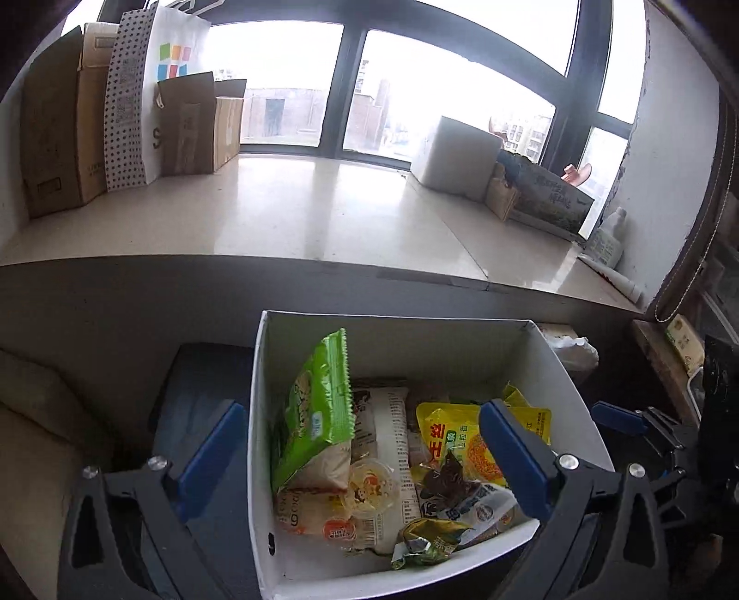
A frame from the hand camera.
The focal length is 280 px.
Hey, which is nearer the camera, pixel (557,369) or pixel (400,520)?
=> pixel (400,520)
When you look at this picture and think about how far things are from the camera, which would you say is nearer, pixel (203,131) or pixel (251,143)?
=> pixel (203,131)
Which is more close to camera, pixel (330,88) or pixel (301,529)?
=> pixel (301,529)
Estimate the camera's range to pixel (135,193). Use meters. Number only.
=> 0.348
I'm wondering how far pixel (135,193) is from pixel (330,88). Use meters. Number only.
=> 0.533
